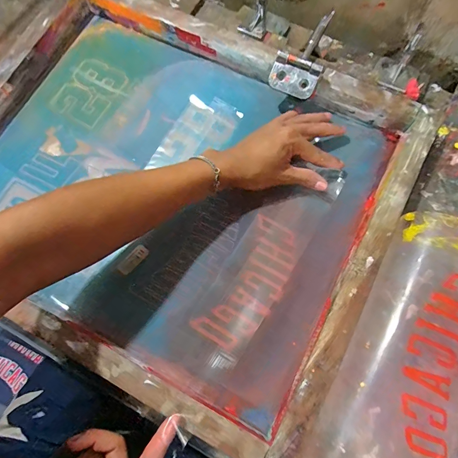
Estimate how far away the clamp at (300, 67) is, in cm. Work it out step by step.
Edge pixels: (332, 9), (296, 99)
Physical span ≈ 12.3 cm
Span in the image = √((332 - 296)² + (99 - 9)²) = 97 px
Focal length ≈ 330 px
Depth = focal length × physical span / span in the image = 330 × 12.3 / 97 = 41.8 cm
